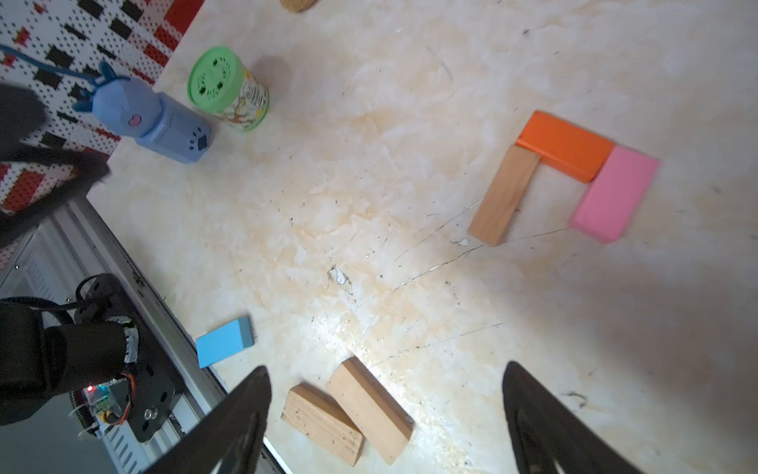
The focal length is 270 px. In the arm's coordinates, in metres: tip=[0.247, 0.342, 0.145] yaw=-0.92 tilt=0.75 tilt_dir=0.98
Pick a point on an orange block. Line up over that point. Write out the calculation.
Orange block: at (572, 150)
Going straight down, the gripper lands at: (429, 338)
Offset right in the picture: about 0.114 m
Offset up in the picture: about 0.132 m
Picture right, in the arm's axes = (cos(yaw), sin(yaw)) = (cos(-0.92), sin(-0.92)) = (0.606, -0.796)
Picture up, in the arm's axes = (-sin(yaw), cos(yaw)) = (0.796, 0.606)
Move = offset right * picture right + offset up * picture up = 0.114 * (0.606, -0.796) + 0.132 * (0.796, 0.606) = (0.174, -0.011) m
New position = tip + move = (0.247, 0.342) + (0.174, -0.011) = (0.421, 0.331) m
Distance to move = sqrt(0.174^2 + (-0.011)^2) = 0.174 m
Lined up to begin with (within 0.02 m)? 0.174 >= 0.02, so no
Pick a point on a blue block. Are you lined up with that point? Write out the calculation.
Blue block: at (230, 339)
Going straight down, the gripper lands at: (429, 338)
Offset right in the picture: about -0.197 m
Offset up in the picture: about -0.010 m
Picture right, in the arm's axes = (cos(yaw), sin(yaw)) = (cos(-0.92), sin(-0.92)) = (0.606, -0.796)
Picture up, in the arm's axes = (-sin(yaw), cos(yaw)) = (0.796, 0.606)
Move = offset right * picture right + offset up * picture up = -0.197 * (0.606, -0.796) + (-0.010) * (0.796, 0.606) = (-0.127, 0.151) m
New position = tip + move = (0.247, 0.342) + (-0.127, 0.151) = (0.120, 0.493) m
Distance to move = sqrt((-0.127)^2 + 0.151^2) = 0.197 m
Lined up (within 0.02 m)? 0.197 >= 0.02, so no
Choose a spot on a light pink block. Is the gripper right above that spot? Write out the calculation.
Light pink block: at (614, 193)
Going straight down, the gripper lands at: (429, 338)
Offset right in the picture: about 0.135 m
Offset up in the picture: about 0.098 m
Picture right, in the arm's axes = (cos(yaw), sin(yaw)) = (cos(-0.92), sin(-0.92)) = (0.606, -0.796)
Picture up, in the arm's axes = (-sin(yaw), cos(yaw)) = (0.796, 0.606)
Move = offset right * picture right + offset up * picture up = 0.135 * (0.606, -0.796) + 0.098 * (0.796, 0.606) = (0.160, -0.048) m
New position = tip + move = (0.247, 0.342) + (0.160, -0.048) = (0.407, 0.294) m
Distance to move = sqrt(0.160^2 + (-0.048)^2) = 0.167 m
Lined up (within 0.02 m)? 0.167 >= 0.02, so no
